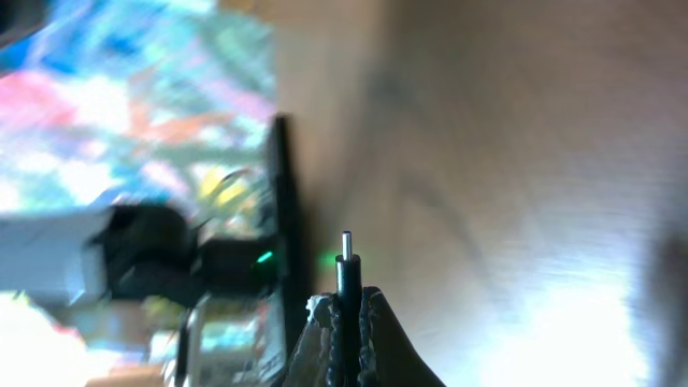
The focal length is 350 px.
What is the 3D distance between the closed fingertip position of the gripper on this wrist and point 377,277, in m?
0.133

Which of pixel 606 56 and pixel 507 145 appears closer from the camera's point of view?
pixel 606 56

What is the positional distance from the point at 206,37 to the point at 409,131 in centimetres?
69.8

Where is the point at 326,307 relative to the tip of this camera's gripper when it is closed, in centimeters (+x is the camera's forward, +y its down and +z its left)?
(-1.0, -0.6, 0.3)

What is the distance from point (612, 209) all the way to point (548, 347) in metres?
0.051

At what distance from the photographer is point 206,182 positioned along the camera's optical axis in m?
1.151

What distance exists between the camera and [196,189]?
46.27 inches

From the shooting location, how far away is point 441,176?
0.177 m

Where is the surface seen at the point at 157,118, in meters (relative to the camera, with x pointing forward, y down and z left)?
(0.910, -0.191, 0.480)

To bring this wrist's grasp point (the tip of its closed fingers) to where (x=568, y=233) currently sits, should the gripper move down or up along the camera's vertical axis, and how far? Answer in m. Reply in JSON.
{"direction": "up", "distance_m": 0.021}

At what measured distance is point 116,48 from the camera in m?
0.740

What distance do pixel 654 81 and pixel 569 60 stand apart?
29 mm

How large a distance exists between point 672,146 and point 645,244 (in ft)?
0.090

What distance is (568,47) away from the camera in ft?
0.400

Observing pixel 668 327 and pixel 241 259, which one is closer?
pixel 668 327

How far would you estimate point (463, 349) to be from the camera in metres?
0.152

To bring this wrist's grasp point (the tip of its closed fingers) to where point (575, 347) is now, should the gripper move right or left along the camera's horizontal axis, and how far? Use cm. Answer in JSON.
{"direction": "right", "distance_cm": 7.5}

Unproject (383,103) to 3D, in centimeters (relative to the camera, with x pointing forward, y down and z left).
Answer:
(23.8, -6.0, -2.9)

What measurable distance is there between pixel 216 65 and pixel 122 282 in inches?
26.15

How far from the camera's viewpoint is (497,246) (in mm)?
142

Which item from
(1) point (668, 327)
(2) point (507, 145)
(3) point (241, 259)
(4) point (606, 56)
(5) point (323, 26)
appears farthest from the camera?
(5) point (323, 26)

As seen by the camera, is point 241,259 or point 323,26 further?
point 323,26

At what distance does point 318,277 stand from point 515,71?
0.763 ft

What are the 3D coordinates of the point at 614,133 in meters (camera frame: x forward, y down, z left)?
(0.106, -0.018, -0.084)

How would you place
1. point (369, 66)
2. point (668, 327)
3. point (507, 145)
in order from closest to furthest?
point (668, 327)
point (507, 145)
point (369, 66)

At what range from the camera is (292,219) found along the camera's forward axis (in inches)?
14.51

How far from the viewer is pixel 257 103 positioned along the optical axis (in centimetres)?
91.6
